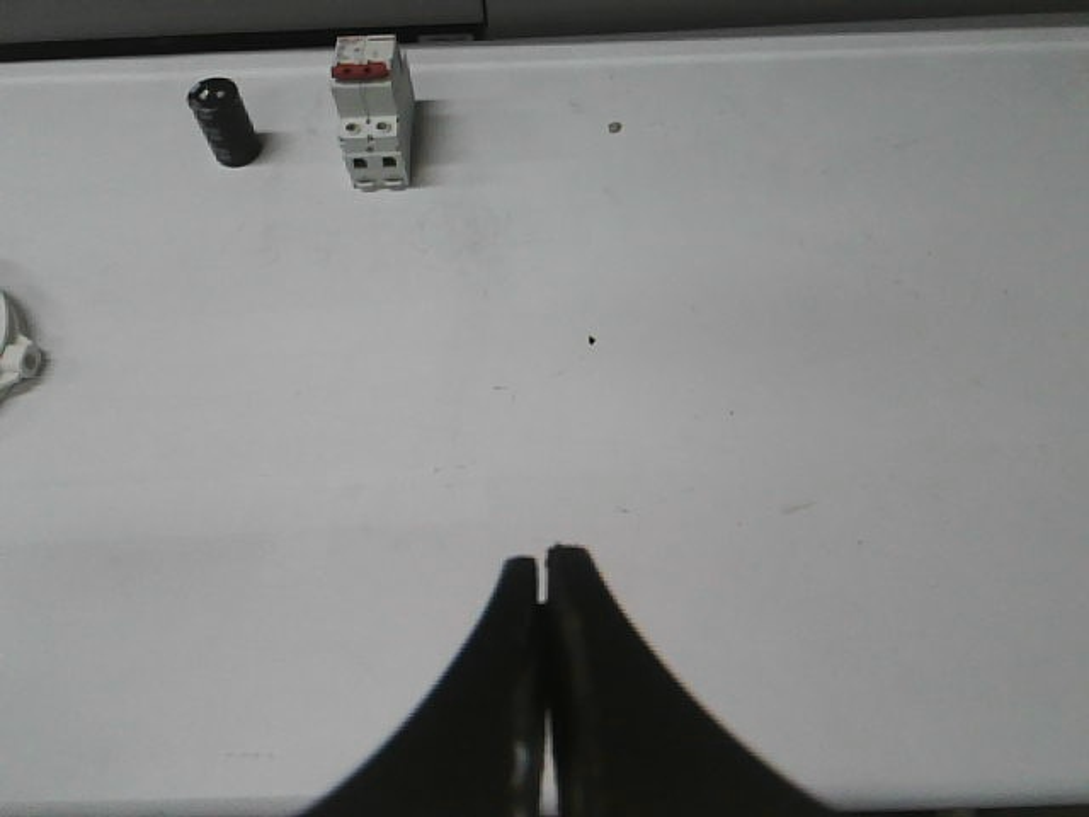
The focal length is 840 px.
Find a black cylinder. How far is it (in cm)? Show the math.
Position in the image: (216, 106)
Edges: (204, 132), (245, 112)
Span in the image = √((245 - 204)² + (132 - 112)²) = 46 px
Physical span ≈ 2.7 cm
Distance from the camera = focal length × physical span / span in the image = 840 × 2.7 / 46 = 49.3 cm
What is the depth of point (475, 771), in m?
0.066
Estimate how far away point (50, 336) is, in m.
0.474
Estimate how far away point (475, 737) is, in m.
0.071
